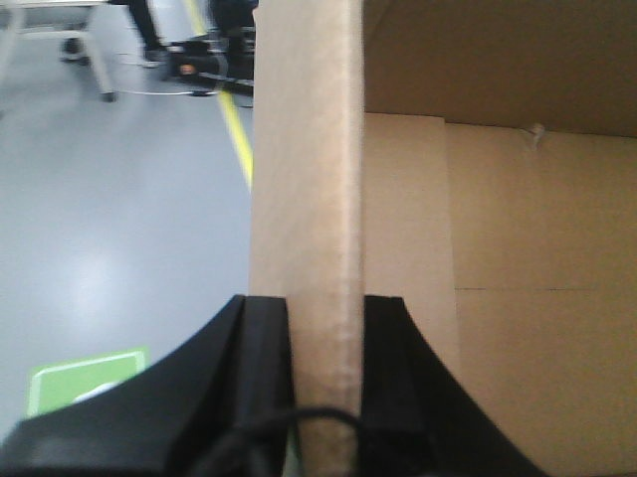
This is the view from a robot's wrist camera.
Estimate how far from the lens the spot at (x=79, y=322) is. I need it in mm. Roughly is fine.
1340 mm
Check the photo: how much farther is the spot at (x=194, y=121) than the spot at (x=370, y=191)? I need it in mm. Roughly is fine.
1591 mm
The spot at (x=297, y=180) or the spot at (x=555, y=120), which one's closer?
the spot at (x=297, y=180)
What depth would a depth sensor at the camera report for the spot at (x=532, y=432)? I need it in mm. Roughly is fine.
329 mm
